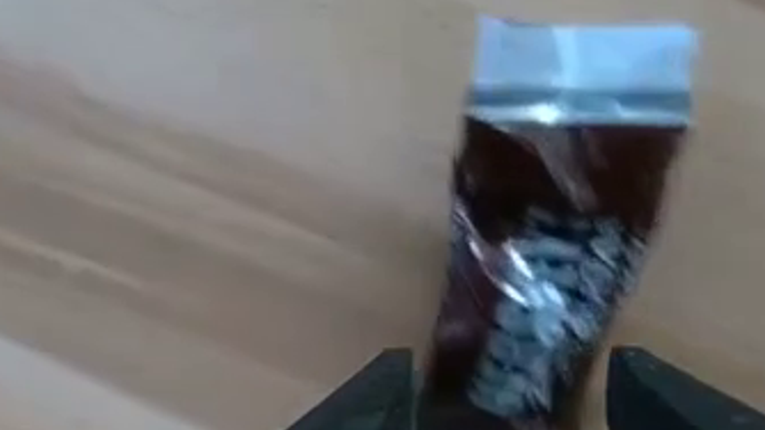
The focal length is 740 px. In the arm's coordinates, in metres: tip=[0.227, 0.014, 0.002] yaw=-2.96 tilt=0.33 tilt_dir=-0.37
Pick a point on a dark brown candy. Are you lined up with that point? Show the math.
Dark brown candy: at (546, 298)
Where the gripper would land: (527, 370)
Offset right in the picture ≈ 0.003 m
Offset up in the picture ≈ 0.012 m
Picture right, in the arm's axes = (cos(yaw), sin(yaw)) = (cos(-2.96), sin(-2.96)) = (-0.984, -0.181)
Picture up, in the arm's axes = (-sin(yaw), cos(yaw)) = (0.181, -0.984)
Move = offset right × picture right + offset up × picture up = 0.003 × (-0.984, -0.181) + 0.012 × (0.181, -0.984) = (-0.001, -0.012) m
Goal = tip + move = (0.227, 0.014) + (-0.001, -0.012) = (0.226, 0.002) m
Length of the move = √((-0.001)² + (-0.012)²) = 0.012 m
Lined up (within 0.02 m)? 0.012 < 0.02, so yes
